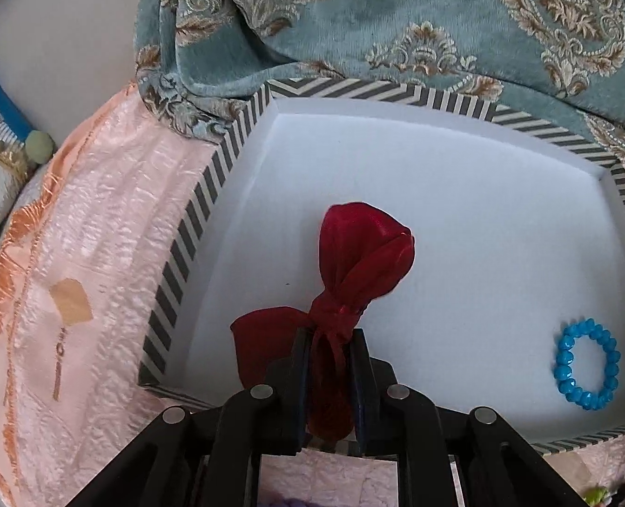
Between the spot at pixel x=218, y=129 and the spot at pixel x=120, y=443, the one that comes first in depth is the spot at pixel x=120, y=443.
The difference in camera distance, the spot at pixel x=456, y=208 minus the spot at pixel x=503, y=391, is 54 mm.
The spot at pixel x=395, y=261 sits 104 mm from the camera.
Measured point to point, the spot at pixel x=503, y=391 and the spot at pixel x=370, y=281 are 99 mm apart.
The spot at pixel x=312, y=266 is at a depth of 158 mm.
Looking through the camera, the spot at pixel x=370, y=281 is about 106 mm away.
